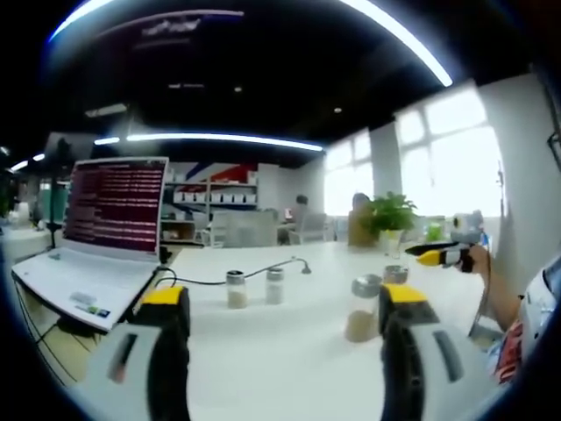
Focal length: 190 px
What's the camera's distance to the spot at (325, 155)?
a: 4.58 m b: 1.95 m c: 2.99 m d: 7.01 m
a
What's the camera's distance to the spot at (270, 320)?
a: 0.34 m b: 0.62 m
a
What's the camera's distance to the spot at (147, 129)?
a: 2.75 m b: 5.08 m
a
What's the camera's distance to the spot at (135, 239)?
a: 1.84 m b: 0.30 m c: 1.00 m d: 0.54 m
b
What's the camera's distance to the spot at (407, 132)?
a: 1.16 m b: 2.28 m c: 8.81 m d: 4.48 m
b
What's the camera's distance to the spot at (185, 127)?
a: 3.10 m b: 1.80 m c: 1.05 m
a
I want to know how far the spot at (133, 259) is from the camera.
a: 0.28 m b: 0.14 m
a
